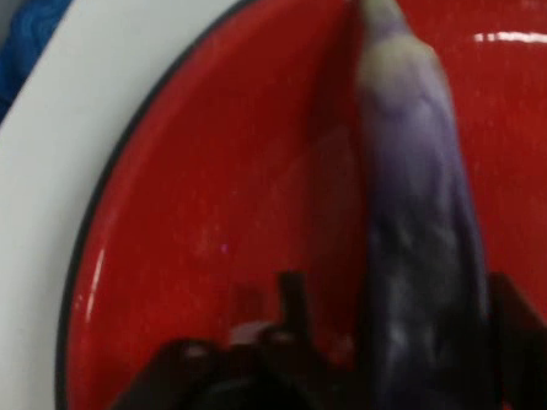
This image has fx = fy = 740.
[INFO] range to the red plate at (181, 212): 9 inches
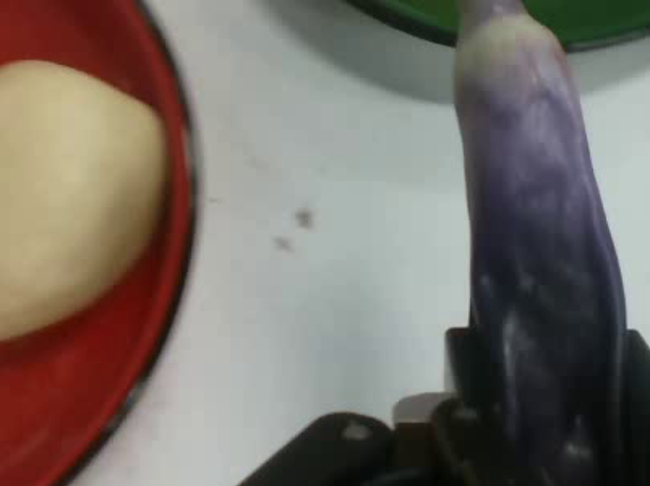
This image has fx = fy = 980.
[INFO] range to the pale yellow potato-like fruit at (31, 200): 11 inches
